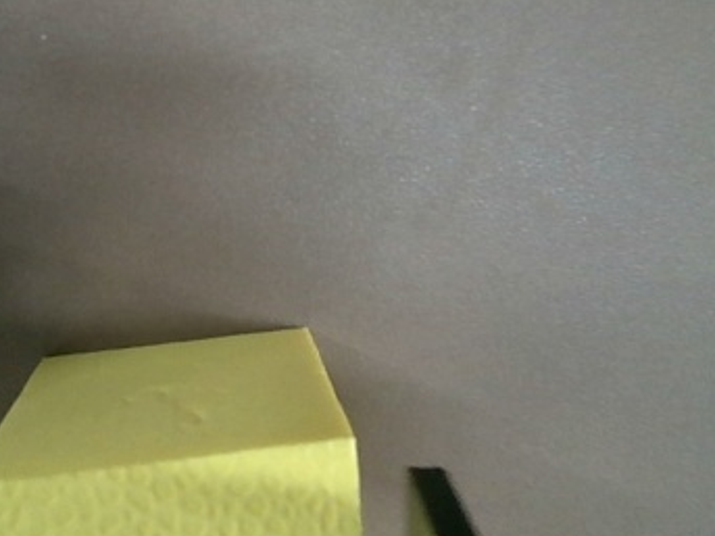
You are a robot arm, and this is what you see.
[request] How far is the fingertip position from the loose yellow block @ (171, 534), in cm? Leave out the unit.
[reply] 4.4
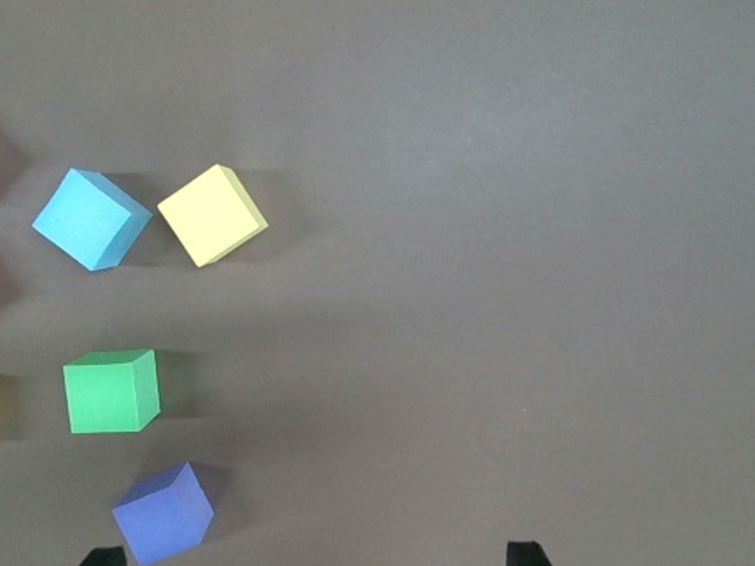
[request] How far is the fingertip position from the purple block, in cm? Leave out the unit.
[reply] 44.7
